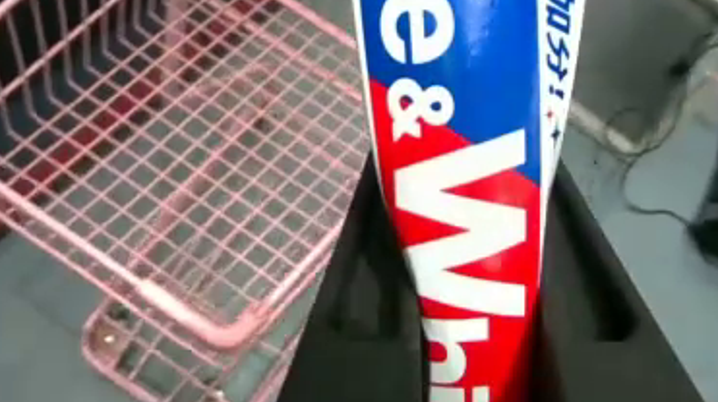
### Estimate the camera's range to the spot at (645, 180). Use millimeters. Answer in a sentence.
The spot at (645, 180) has a depth from the camera of 1441 millimeters.

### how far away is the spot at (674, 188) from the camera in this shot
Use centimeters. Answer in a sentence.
The range from the camera to the spot at (674, 188) is 144.8 centimeters.

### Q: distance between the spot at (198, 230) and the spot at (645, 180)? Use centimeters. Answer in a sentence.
The vector from the spot at (198, 230) to the spot at (645, 180) has a length of 99.1 centimeters.

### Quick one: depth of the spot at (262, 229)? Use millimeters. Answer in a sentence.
The camera sees the spot at (262, 229) at a depth of 1244 millimeters.

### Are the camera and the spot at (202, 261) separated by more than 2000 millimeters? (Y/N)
N.

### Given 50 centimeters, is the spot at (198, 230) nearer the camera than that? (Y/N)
N.

